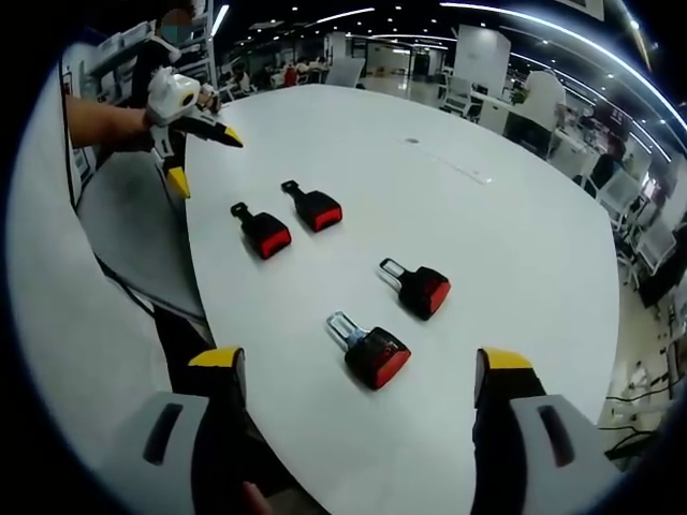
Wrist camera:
- point (300, 97) z distance from camera (mm): 1012
- direct distance point (540, 287)–point (457, 106) (mm): 3470
- estimated depth of point (457, 193) (mm): 444
- lens-to-point (279, 344) distance (mm): 223
- point (461, 229)-point (457, 106) closer to camera: point (461, 229)
